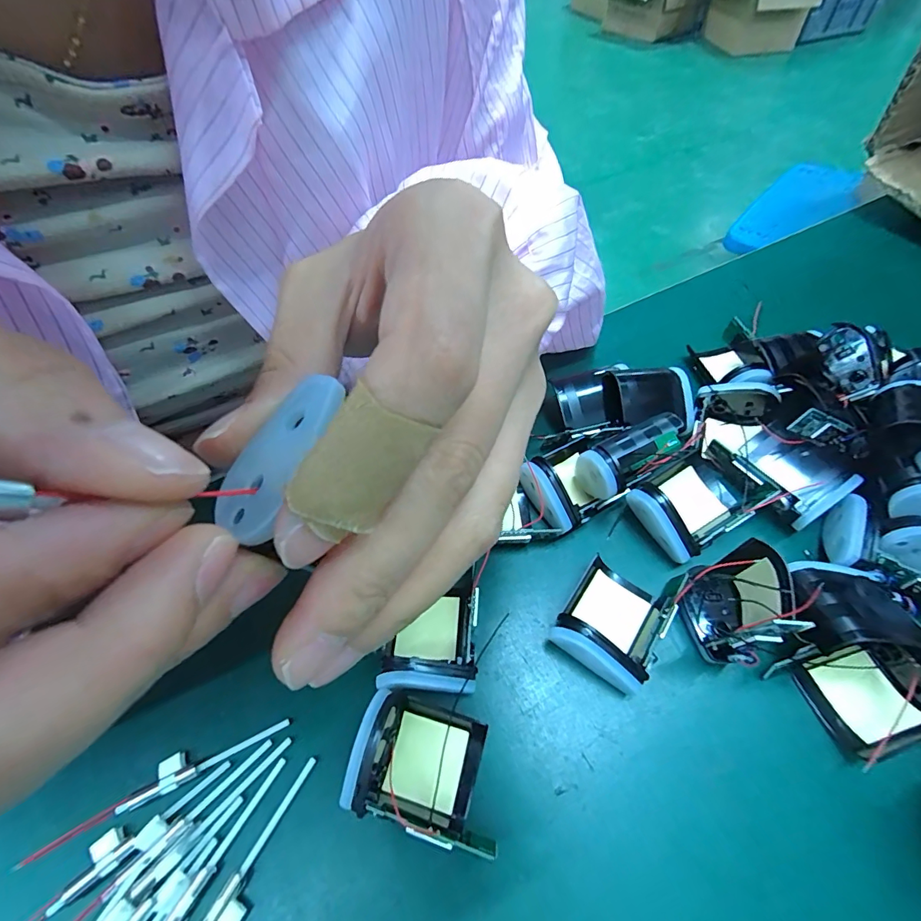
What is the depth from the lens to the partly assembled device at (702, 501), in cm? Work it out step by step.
Opposite edges: (648, 535), (741, 469)
True span across the line of sight ≈ 5.0 cm
Span in pixels = √((741 − 648)² + (535 − 469)²) = 114 px
Focal length ≈ 440 px
Distance from the camera = focal length × true span ÷ span in pixels = 440 × 5.0 ÷ 114 = 19.3 cm
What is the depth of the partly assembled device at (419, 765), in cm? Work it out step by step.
Opposite edges: (342, 787), (496, 845)
True span across the line of sight ≈ 5.8 cm
Span in pixels = √((496 − 342)² + (845 − 787)²) = 165 px
Distance from the camera = focal length × true span ÷ span in pixels = 440 × 5.8 ÷ 165 = 15.5 cm
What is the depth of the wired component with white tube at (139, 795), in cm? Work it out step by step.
Opposite edges: (14, 868), (286, 719)
True span across the line of sight ≈ 11.2 cm
Span in pixels = √((286 − 14)² + (868 − 719)²) = 310 px
Distance from the camera = focal length × true span ÷ span in pixels = 440 × 11.2 ÷ 310 = 15.9 cm
